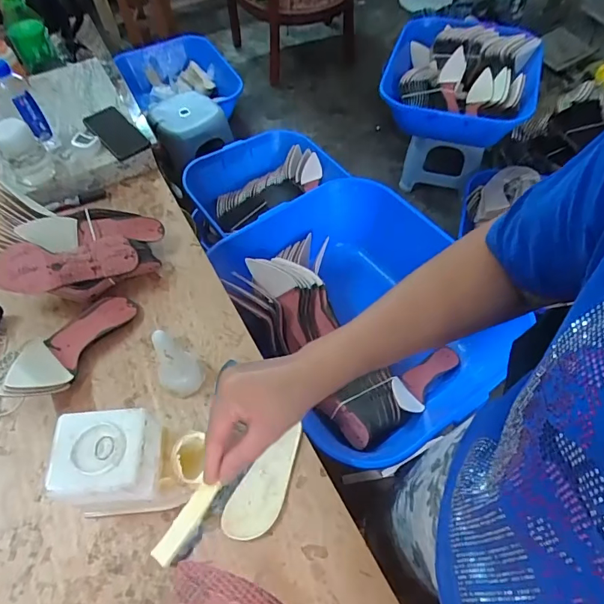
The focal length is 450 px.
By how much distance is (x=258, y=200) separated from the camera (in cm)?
163.6

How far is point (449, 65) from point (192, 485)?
5.412ft

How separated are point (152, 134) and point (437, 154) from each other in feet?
3.563

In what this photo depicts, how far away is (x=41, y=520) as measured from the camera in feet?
2.024

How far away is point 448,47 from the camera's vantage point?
5.592 feet

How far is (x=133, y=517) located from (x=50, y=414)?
22.8cm

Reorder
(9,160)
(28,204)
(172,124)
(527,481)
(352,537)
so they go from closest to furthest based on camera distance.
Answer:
1. (527,481)
2. (352,537)
3. (28,204)
4. (9,160)
5. (172,124)

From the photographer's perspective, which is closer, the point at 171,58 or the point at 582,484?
the point at 582,484

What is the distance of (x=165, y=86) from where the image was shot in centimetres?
234.6

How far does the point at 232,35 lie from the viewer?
2.532 meters

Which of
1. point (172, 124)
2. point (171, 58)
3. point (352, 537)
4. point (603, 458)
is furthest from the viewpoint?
point (171, 58)

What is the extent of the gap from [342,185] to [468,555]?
88.9 centimetres

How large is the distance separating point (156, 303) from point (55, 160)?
1.295ft

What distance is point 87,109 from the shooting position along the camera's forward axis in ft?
3.481

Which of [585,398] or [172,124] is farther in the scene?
[172,124]

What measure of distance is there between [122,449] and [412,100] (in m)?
1.519

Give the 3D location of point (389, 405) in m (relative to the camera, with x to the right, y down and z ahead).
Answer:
(0.177, 0.211, 0.907)

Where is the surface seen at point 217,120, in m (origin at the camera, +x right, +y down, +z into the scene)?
(-0.315, -0.678, 1.742)

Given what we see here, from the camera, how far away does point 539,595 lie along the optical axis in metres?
0.246

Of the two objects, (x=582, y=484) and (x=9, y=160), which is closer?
(x=582, y=484)

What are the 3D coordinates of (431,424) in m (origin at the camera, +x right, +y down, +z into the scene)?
(0.238, 0.224, 0.816)

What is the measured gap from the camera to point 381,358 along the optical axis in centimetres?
40.7

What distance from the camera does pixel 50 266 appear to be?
2.362 feet
